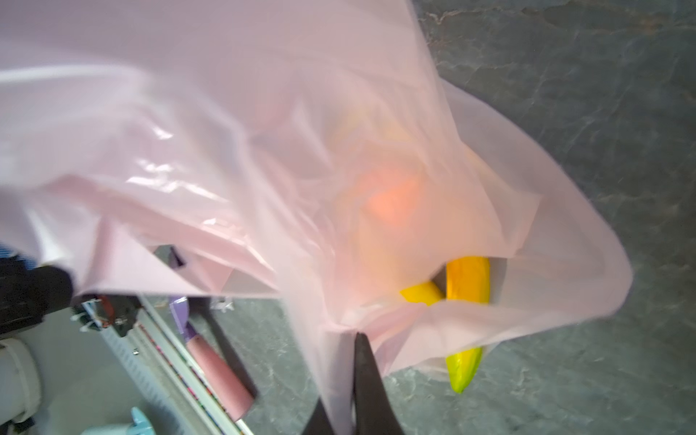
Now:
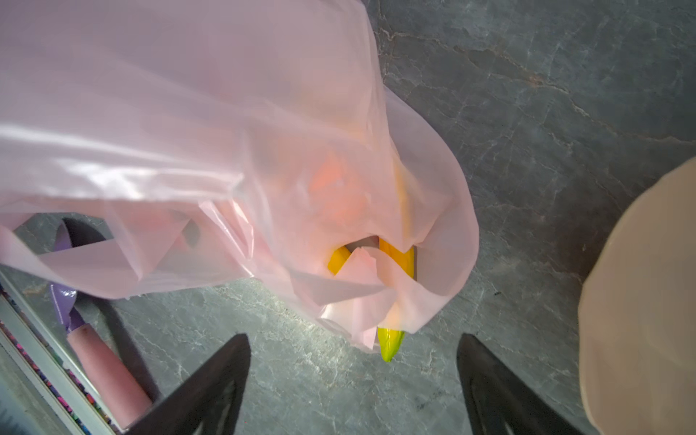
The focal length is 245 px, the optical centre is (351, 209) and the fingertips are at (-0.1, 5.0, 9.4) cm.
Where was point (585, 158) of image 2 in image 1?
out of view
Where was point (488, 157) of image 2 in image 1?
[582, 139]
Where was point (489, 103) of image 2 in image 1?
[580, 69]
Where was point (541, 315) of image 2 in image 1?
[680, 333]
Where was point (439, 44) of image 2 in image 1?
[501, 11]
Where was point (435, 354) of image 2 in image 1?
[528, 373]
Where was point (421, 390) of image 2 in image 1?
[513, 411]
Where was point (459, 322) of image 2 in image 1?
[556, 339]
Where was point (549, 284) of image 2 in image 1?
[691, 293]
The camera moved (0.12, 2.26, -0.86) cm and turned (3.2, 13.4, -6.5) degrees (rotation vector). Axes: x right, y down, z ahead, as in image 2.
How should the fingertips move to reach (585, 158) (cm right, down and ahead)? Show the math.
Match in image 1: out of view, so can't triangulate
Depth ≈ 19.7 cm
Right of the camera ≈ 18.9 cm
Down from the camera ≈ -3.8 cm
Offset = (right, down, depth) − fingertips = (18.9, -3.8, 19.7) − (-0.1, 5.0, 9.4) = (19.0, -8.8, 10.3) cm
Would the fingertips close on that exact spot? no
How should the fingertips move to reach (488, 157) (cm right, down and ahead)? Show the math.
Match in image 1: (582, 139)
Lens distortion: small
Without the rotation = (582, 139) rotated by (-3.2, -13.4, 6.5) degrees = (495, 183)
Disparity in y = 183 − 157 = 26 px
Pixels from centre = 183 − 209 = -26 px
Depth = (focal length × move down − pixels from centre × move ahead) ÷ disparity = (245 × 2.26 − (-26) × (-0.86)) ÷ 26 = (553.7 − 22.36) ÷ 26 = 531.34 ÷ 26 = 20.4 cm
Right of the camera ≈ 11.3 cm
Down from the camera ≈ -4.1 cm
Offset = (right, down, depth) − fingertips = (11.3, -4.1, 20.4) − (-0.1, 5.0, 9.4) = (11.4, -9.1, 11.0) cm
Would the fingertips close on that exact spot? no
